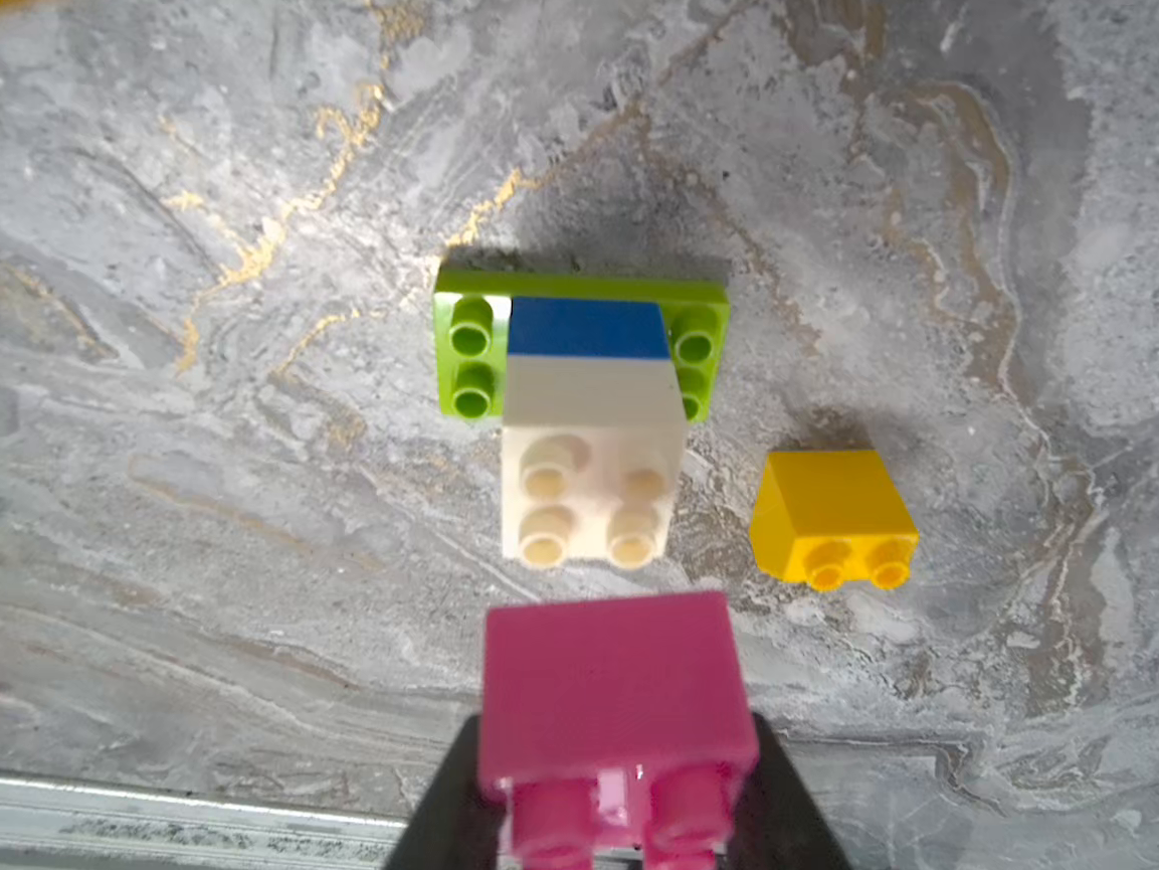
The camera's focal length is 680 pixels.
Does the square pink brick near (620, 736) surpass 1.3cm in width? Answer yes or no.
yes

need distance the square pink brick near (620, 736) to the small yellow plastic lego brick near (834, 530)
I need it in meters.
about 0.101m

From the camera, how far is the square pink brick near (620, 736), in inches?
about 3.1in

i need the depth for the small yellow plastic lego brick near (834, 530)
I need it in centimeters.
about 16.6cm

